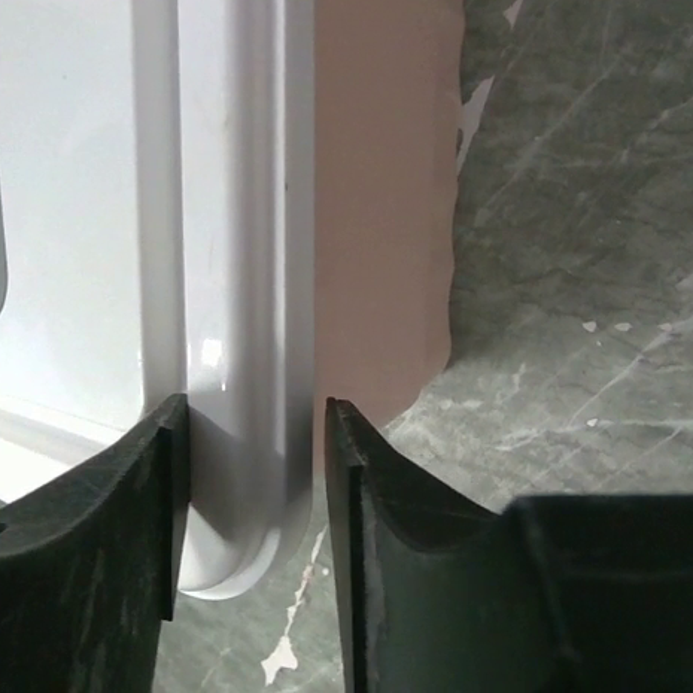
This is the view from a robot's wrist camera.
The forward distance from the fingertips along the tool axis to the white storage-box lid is 4.1 centimetres.
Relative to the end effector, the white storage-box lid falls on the left.
